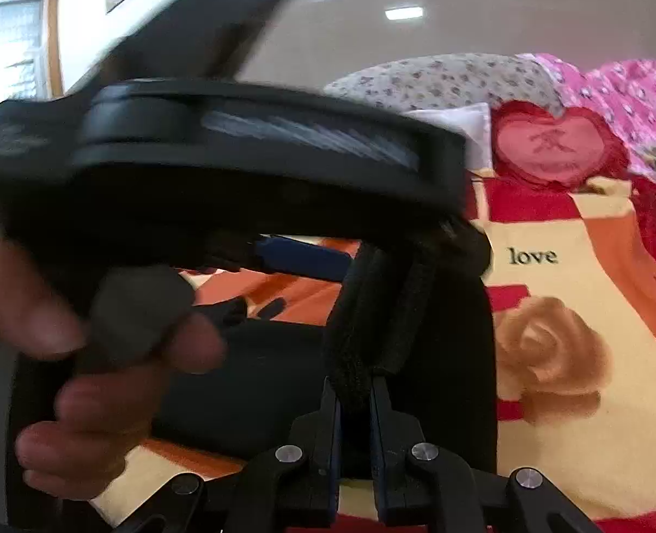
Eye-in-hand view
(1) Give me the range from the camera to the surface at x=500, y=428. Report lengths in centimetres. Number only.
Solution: 15.2
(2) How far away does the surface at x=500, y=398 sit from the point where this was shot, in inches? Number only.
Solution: 6.7
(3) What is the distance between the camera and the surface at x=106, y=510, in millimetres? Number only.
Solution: 138
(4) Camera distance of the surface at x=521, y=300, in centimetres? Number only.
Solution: 25.6
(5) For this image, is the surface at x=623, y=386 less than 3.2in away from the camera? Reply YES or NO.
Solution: NO
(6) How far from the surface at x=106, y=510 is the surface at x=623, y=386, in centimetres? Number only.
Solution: 34.2
